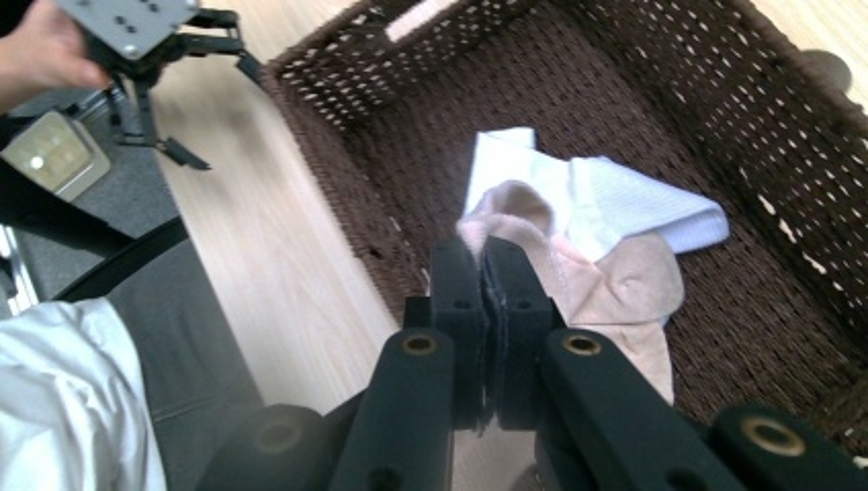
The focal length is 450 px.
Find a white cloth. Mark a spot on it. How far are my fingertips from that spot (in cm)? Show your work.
Where the fingertips would meet: at (468, 271), depth: about 11.2 cm
White cloth: at (611, 203), depth: about 32.7 cm
Ahead = object depth - fingertip depth = 32.7 - 11.2 = 21.5 cm
Right of the fingertips: about 12.2 cm
Down from the fingertips: about -3.7 cm
Total distance = sqrt(ahead^2 + right^2 + down^2) = sqrt(21.5^2 + 12.2^2 + (-3.7)^2) = 25.0 cm
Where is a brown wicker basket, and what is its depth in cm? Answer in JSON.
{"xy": [664, 84], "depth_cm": 34.6}
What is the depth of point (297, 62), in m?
0.30
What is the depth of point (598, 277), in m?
0.32
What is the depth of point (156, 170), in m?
1.24
